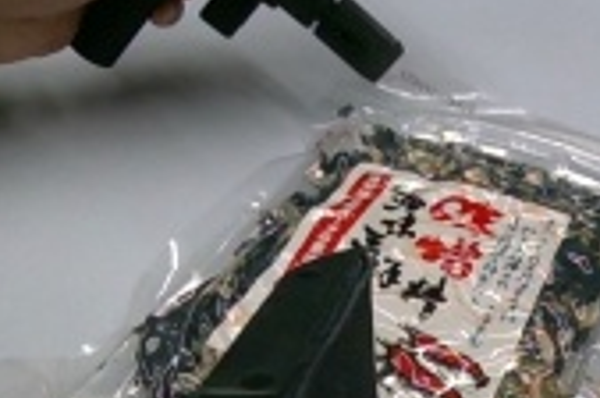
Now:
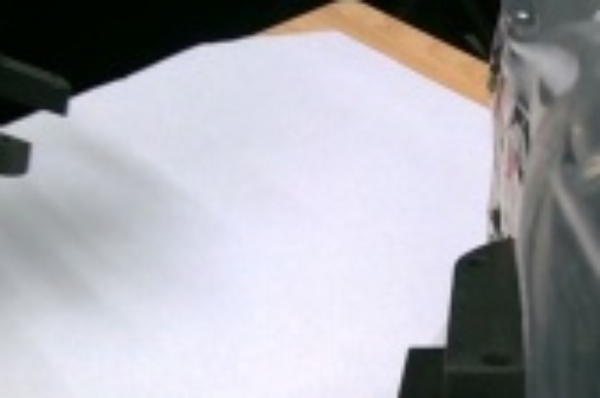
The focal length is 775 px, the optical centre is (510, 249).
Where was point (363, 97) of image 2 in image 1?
out of view
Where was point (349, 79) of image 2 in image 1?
out of view
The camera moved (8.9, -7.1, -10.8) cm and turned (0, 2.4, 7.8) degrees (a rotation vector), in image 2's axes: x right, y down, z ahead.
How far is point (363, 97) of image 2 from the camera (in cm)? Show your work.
In image 1: out of view, so can't triangulate
Estimated depth ≈ 65.8 cm
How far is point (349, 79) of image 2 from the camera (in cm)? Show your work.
In image 1: out of view, so can't triangulate
Estimated depth ≈ 68.1 cm
